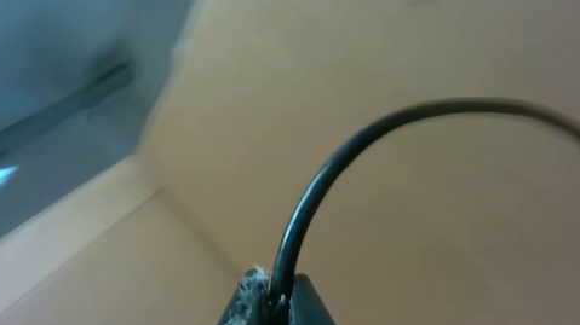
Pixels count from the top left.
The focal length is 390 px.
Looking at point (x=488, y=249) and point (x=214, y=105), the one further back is point (x=214, y=105).
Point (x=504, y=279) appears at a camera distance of five hundred thirty-three millimetres.
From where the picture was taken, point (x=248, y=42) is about five hundred ninety-eight millimetres away.
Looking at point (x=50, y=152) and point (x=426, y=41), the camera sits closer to point (x=426, y=41).
